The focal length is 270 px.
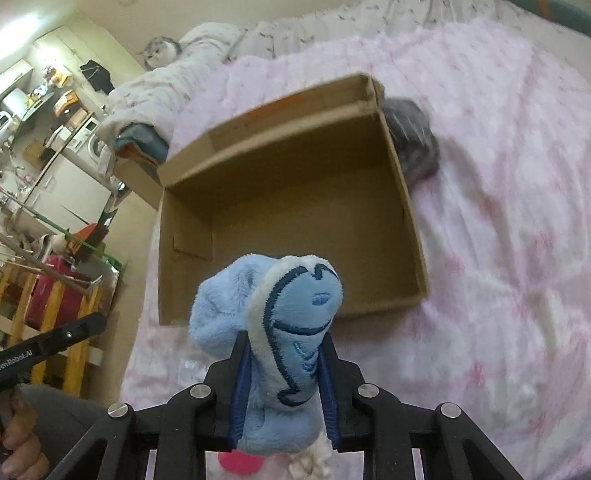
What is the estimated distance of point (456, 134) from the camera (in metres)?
0.345

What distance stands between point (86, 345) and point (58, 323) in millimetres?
291

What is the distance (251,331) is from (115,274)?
1744 mm

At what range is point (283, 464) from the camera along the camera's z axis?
0.696ft

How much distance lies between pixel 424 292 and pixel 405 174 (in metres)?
0.184

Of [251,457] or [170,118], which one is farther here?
[170,118]

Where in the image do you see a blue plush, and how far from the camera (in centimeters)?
(287, 319), 9.1 centimeters

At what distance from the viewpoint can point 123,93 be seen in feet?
2.254

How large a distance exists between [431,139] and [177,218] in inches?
14.03

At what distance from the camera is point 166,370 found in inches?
13.00

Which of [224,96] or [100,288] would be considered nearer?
[224,96]

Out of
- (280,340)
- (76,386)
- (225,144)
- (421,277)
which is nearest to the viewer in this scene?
(280,340)

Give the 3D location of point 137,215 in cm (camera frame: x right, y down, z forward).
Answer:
(-122.8, -21.9, 188.0)

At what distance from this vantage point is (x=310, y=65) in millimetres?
685

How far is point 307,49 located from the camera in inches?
29.82

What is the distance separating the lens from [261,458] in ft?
0.715

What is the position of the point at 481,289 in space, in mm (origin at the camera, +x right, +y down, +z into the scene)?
(200, 47, 240)

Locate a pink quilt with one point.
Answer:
[532, 230]

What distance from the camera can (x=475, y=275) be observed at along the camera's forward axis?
0.821 ft
